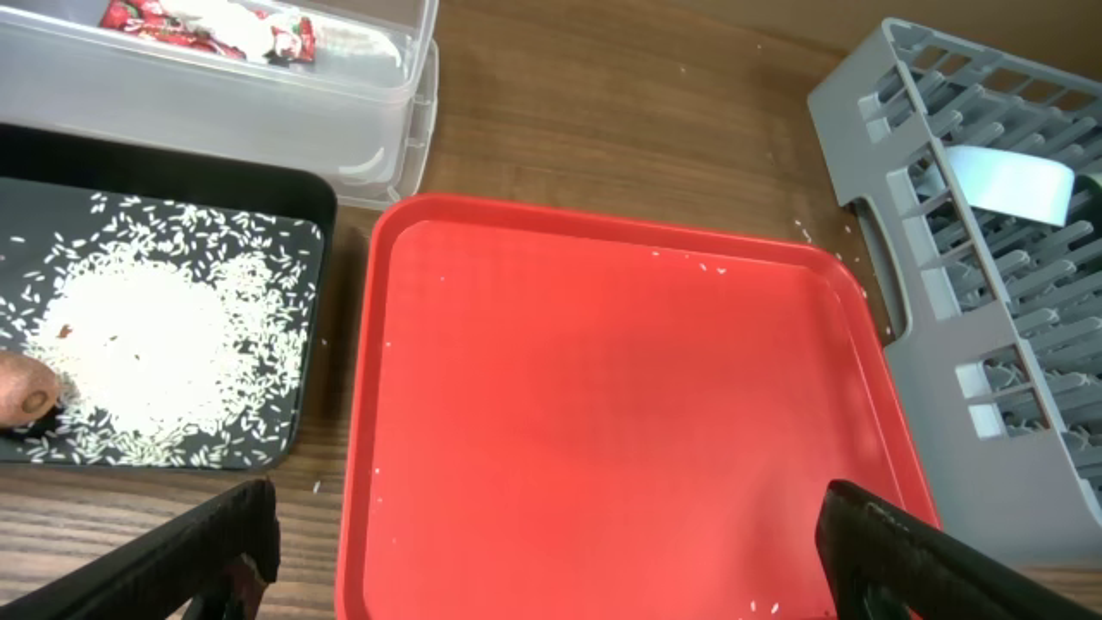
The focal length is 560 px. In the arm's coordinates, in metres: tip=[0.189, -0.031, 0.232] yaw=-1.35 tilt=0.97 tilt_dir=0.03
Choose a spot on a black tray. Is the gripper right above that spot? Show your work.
Black tray: pixel (86, 166)
Going straight down, the gripper lands at: (424, 572)
Error right in the picture ≈ -0.226 m
Error up in the picture ≈ 0.212 m
Picture right, in the arm's axes = (cos(yaw), sin(yaw)) = (cos(-1.35), sin(-1.35)) = (0.219, -0.976)
Picture up, in the arm's axes = (-sin(yaw), cos(yaw)) = (0.976, 0.219)
Move = error right · picture right + error up · picture up = -0.226 · (0.219, -0.976) + 0.212 · (0.976, 0.219) = (0.157, 0.267) m
Goal = tip + move = (0.189, -0.031) + (0.157, 0.267) = (0.346, 0.236) m
Length of the move = √(0.157² + 0.267²) = 0.310 m
Lined up (within 0.02 m)? 0.310 ≥ 0.02, so no
